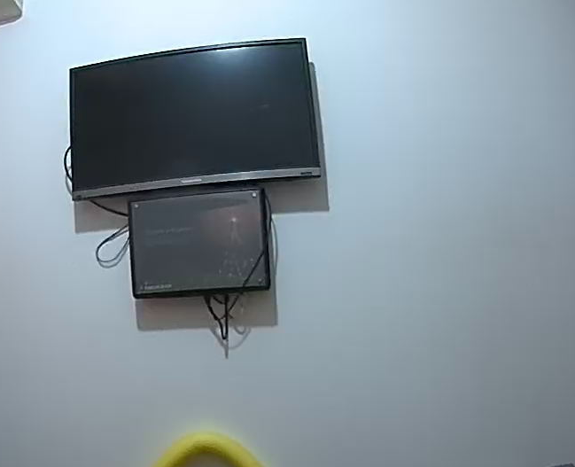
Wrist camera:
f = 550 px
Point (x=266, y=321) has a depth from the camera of 1.572 metres.
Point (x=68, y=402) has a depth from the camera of 1.535 metres.
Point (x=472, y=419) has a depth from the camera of 1.536 metres.
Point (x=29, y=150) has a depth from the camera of 1.643 metres.
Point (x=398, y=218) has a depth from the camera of 1.612 metres.
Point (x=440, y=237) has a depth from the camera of 1.606 metres.
